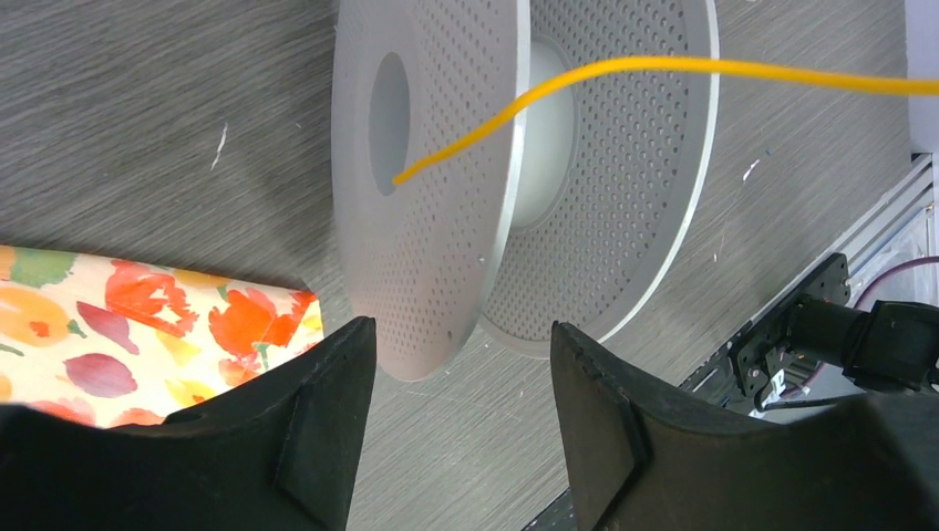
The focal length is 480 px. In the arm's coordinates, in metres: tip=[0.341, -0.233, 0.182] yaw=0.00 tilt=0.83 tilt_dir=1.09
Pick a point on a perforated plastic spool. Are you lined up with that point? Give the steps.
Perforated plastic spool: pixel (585, 260)
Going straight down, the gripper lands at: (344, 259)
Offset right in the picture ≈ 0.056 m
Offset up in the picture ≈ 0.016 m
Picture right, in the arm's axes = (cos(yaw), sin(yaw)) = (cos(0.00), sin(0.00)) = (1.000, 0.000)
Picture up, in the arm's axes = (-sin(yaw), cos(yaw)) = (0.000, 1.000)
Move = offset right × picture right + offset up × picture up = 0.056 × (1.000, 0.000) + 0.016 × (0.000, 1.000) = (0.056, 0.016) m
Target = tip + move = (0.341, -0.233) + (0.056, 0.016) = (0.397, -0.217) m
Distance to move = √(0.056² + 0.016²) = 0.058 m
Lined up (within 0.02 m)? 0.058 ≥ 0.02, so no
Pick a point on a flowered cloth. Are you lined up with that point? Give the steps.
Flowered cloth: pixel (135, 337)
Going straight down, the gripper lands at: (344, 259)
Offset right in the picture ≈ -0.109 m
Offset up in the picture ≈ -0.031 m
Picture right, in the arm's axes = (cos(yaw), sin(yaw)) = (cos(0.00), sin(0.00)) = (1.000, 0.000)
Picture up, in the arm's axes = (-sin(yaw), cos(yaw)) = (0.000, 1.000)
Move = offset right × picture right + offset up × picture up = -0.109 × (1.000, 0.000) + (-0.031) × (0.000, 1.000) = (-0.109, -0.031) m
Target = tip + move = (0.341, -0.233) + (-0.109, -0.031) = (0.232, -0.264) m
Distance to move = √((-0.109)² + (-0.031)²) = 0.113 m
Lined up (within 0.02 m)? 0.113 ≥ 0.02, so no
